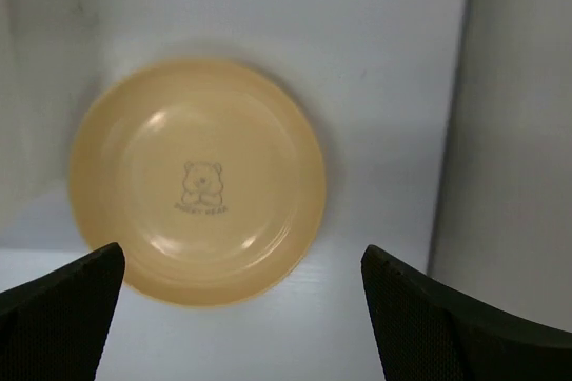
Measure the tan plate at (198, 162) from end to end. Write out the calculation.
Physical size ≈ 21.1 cm
Opposite edges: (70, 183), (324, 183)
Size in pixels = 324 − 70 = 254 px
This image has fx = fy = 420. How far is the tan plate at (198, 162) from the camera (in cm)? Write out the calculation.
Distance from the camera = focal length × physical size ÷ size in pixels = 420 × 21.1 ÷ 254 = 34.9 cm
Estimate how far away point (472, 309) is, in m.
0.09
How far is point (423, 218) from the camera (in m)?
0.37
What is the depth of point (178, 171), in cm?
35.0
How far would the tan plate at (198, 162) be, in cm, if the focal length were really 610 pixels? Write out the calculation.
Distance from the camera = focal length × physical size ÷ size in pixels = 610 × 21.1 ÷ 254 = 50.7 cm
